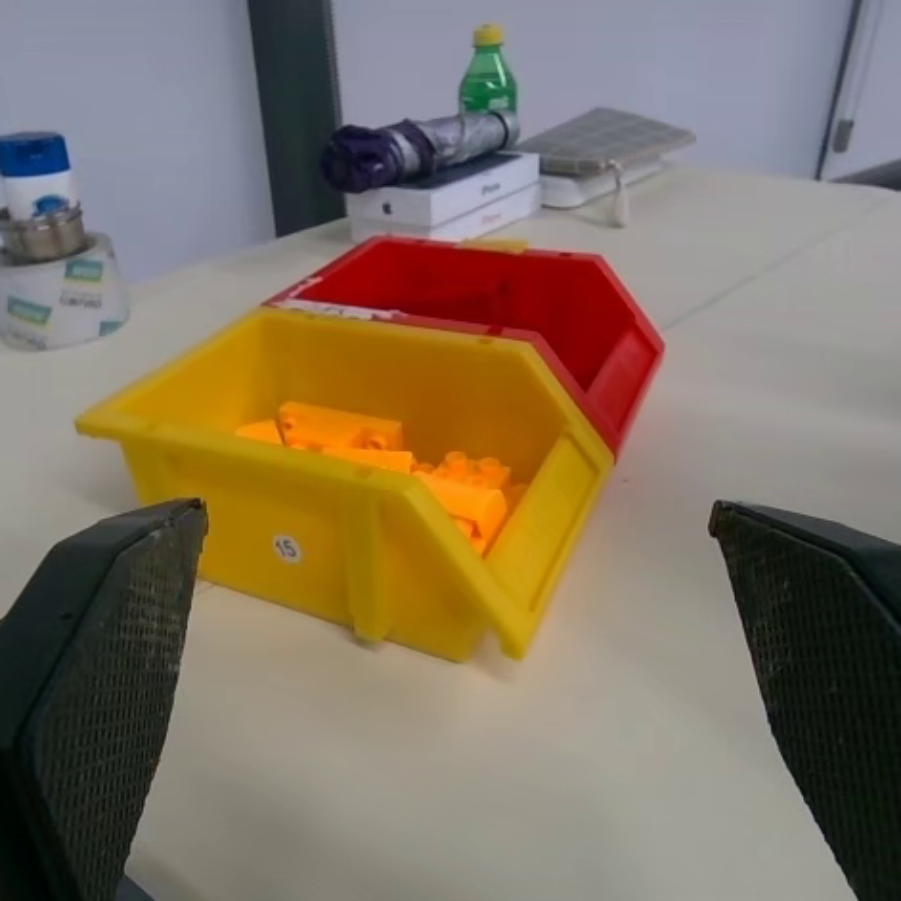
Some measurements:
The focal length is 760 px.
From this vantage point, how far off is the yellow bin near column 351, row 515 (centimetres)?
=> 24.0 centimeters
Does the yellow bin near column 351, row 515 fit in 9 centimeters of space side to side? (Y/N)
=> N
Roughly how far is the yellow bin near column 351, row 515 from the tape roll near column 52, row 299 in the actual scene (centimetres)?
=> 37.6 centimeters
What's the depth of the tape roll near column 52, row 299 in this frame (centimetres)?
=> 51.6 centimeters
